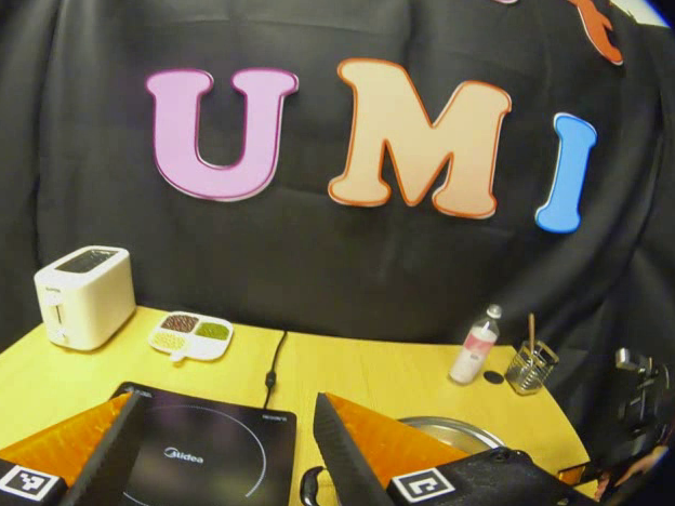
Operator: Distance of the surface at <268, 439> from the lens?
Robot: 40.6 centimetres
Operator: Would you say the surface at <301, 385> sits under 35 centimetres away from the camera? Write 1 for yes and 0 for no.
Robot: 0
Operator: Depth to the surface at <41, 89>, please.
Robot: 55.3 centimetres
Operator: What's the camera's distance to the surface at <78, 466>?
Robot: 6.5 centimetres
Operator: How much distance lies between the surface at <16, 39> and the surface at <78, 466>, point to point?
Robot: 102.7 centimetres
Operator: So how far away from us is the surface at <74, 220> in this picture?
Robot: 69.9 centimetres
